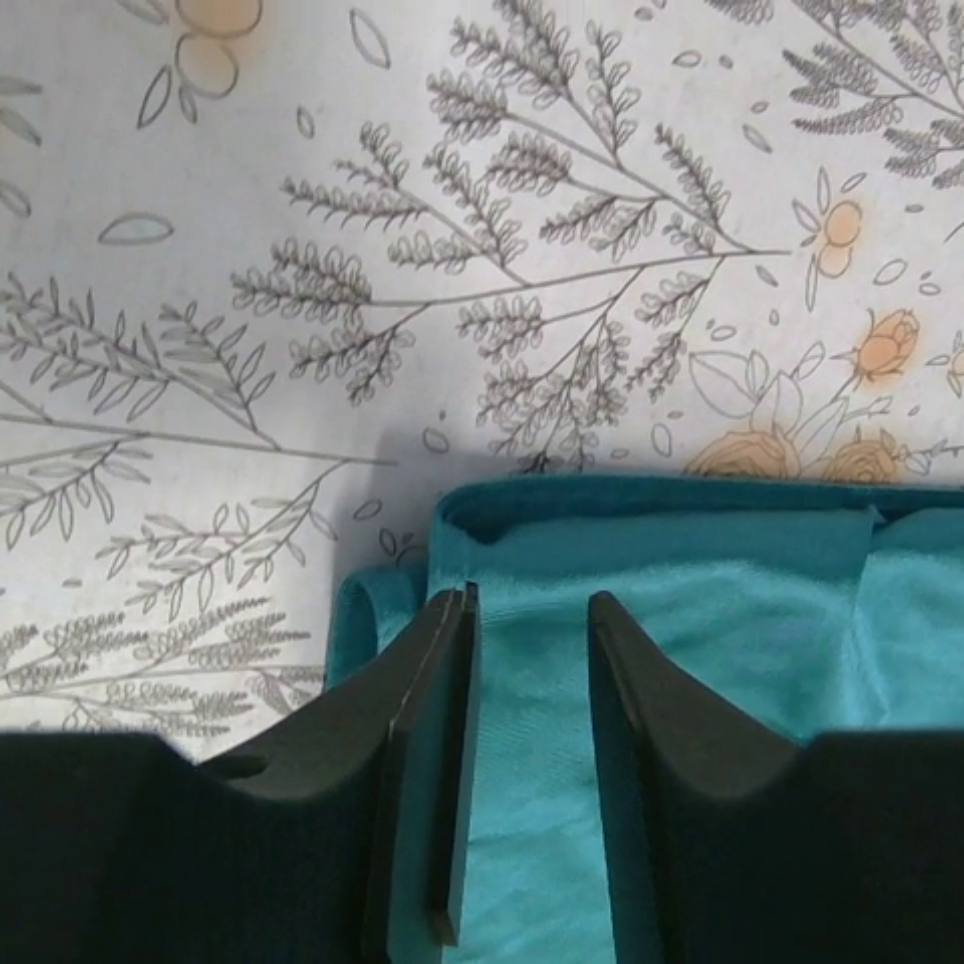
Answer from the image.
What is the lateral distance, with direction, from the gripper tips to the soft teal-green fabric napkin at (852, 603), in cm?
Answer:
Right by 8.4 centimetres.
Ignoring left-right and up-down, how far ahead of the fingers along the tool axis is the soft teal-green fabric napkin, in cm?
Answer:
Around 4.1 centimetres.
